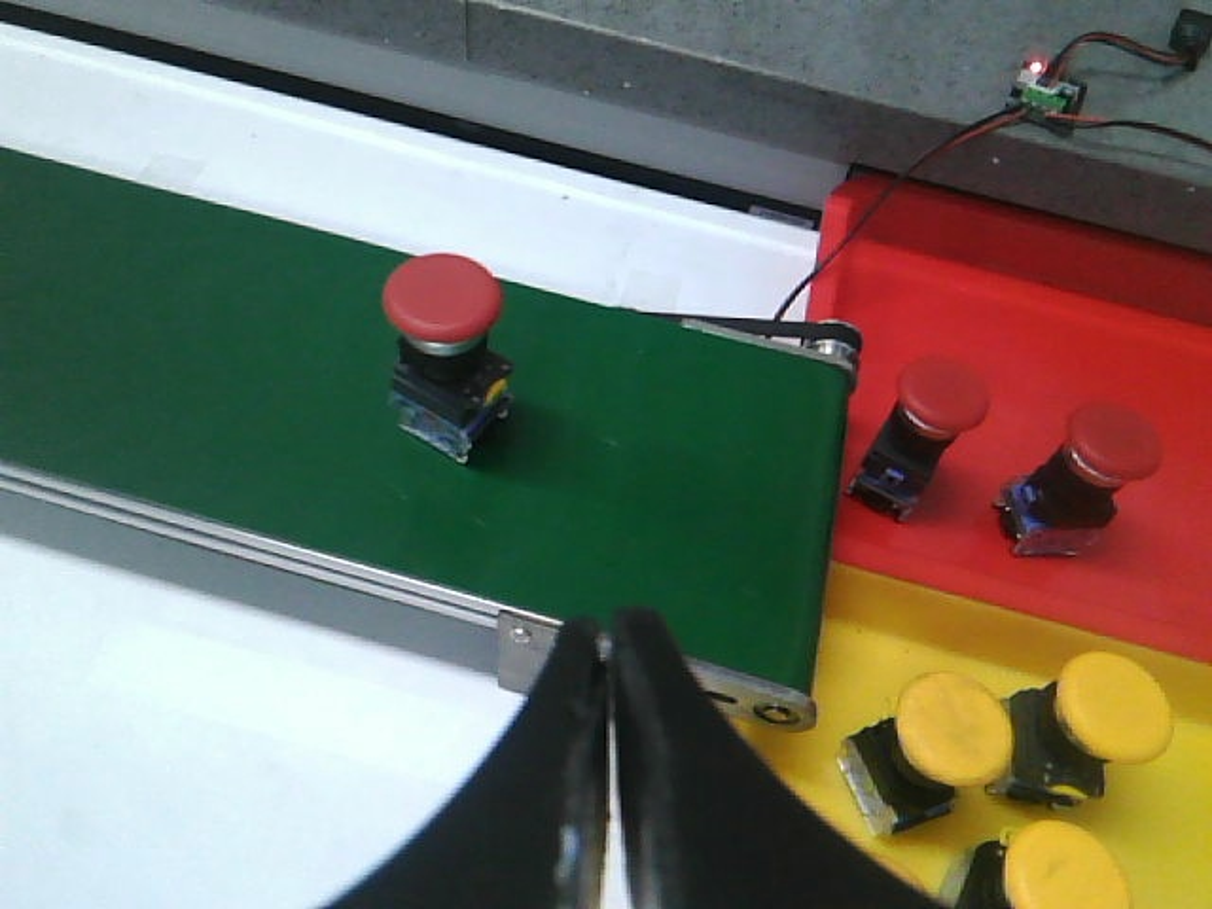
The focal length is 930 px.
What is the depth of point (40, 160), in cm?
42.1
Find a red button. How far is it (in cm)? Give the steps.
Pixel: (440, 298)
Edges: (383, 298), (502, 298)
Size in the image = 502 - 383 = 119 px
Physical size ~ 3.8 cm
Distance from the camera = focal length * physical size / size in the image = 930 * 3.8 / 119 = 29.7 cm
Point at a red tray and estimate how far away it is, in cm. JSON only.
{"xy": [1053, 303], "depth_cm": 52.8}
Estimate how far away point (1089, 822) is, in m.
0.365
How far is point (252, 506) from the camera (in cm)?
33.4
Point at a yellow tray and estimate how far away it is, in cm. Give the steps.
Pixel: (894, 633)
Edges: (968, 848), (1031, 618)
Size in the image = sqrt((1031 - 968)**2 + (848 - 618)**2) = 238 px
Physical size ~ 9.3 cm
Distance from the camera = focal length * physical size / size in the image = 930 * 9.3 / 238 = 36.3 cm
